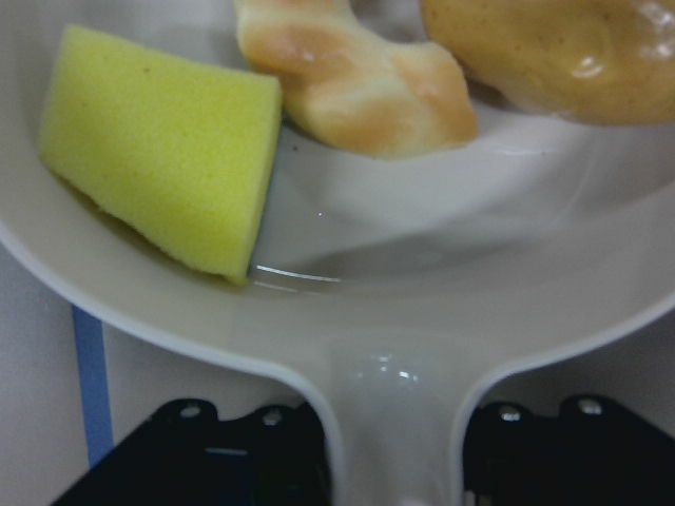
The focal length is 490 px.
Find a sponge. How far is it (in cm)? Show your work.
Location: (165, 136)
Edge pixels: (41, 124), (268, 184)
Size in pixels = √((268 - 41)² + (184 - 124)²) = 235 px
True size ≈ 6.5 cm
Depth = focal length · true size / size in pixels = 490 · 6.5 / 235 = 13.6 cm
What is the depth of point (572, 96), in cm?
14.5
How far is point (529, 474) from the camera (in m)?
0.094
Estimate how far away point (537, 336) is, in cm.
13.4
